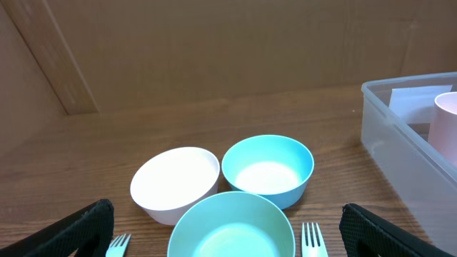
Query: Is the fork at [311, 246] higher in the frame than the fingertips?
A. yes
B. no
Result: B
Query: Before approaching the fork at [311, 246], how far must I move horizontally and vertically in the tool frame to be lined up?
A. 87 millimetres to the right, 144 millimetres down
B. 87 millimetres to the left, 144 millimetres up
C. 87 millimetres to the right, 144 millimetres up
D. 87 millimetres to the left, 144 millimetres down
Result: A
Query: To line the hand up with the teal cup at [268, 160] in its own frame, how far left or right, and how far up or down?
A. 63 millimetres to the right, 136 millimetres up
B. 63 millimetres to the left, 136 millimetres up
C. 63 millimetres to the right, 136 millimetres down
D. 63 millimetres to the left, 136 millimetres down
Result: C
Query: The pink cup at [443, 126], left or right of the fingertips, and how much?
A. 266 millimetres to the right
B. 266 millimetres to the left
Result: A
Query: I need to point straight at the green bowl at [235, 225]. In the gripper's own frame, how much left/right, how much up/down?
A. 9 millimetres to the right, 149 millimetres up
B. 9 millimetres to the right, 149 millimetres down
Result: B
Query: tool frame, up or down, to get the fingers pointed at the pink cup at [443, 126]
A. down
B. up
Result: A
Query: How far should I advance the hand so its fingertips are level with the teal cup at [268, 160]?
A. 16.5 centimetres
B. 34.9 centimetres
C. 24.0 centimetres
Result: C
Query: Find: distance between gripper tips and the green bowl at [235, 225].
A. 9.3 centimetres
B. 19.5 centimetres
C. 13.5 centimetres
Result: B
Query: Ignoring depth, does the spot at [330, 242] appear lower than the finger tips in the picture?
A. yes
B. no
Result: A
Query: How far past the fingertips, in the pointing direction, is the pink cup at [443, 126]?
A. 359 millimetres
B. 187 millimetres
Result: B
